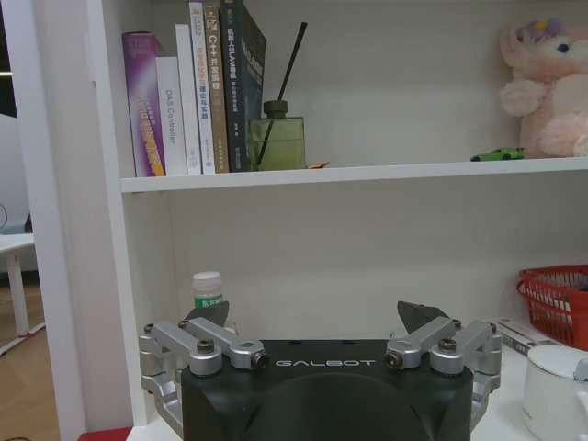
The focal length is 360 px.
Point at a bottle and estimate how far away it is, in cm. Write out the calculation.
Location: (207, 284)
Endpoints: (194, 290), (222, 287)
Span in pixels = sqrt((222 - 194)**2 + (290 - 287)**2) = 28 px
Physical span ~ 4.0 cm
Distance from the camera = focal length * physical span / span in pixels = 360 * 4.0 / 28 = 51.4 cm
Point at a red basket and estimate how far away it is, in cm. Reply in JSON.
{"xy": [549, 289], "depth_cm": 68.4}
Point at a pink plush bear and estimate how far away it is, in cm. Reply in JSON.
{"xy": [546, 54], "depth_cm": 66.2}
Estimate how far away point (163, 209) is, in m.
0.67
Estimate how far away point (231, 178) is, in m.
0.50
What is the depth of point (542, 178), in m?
0.76
